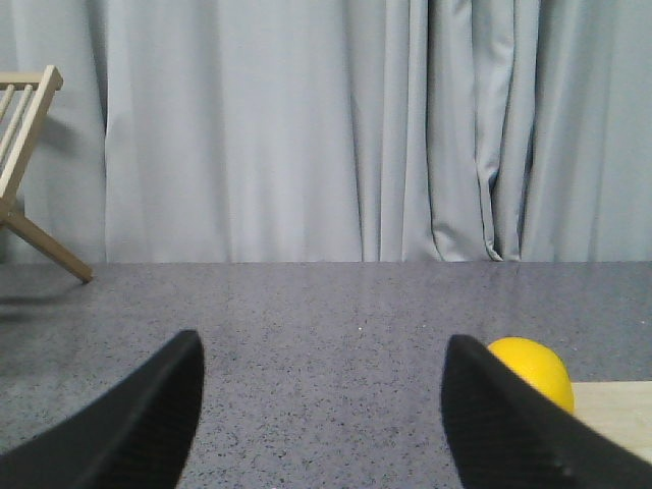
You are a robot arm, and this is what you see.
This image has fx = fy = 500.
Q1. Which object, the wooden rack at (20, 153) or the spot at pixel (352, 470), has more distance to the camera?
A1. the wooden rack at (20, 153)

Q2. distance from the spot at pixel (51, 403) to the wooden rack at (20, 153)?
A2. about 0.276 m

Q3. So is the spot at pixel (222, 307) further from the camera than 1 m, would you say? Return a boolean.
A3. false

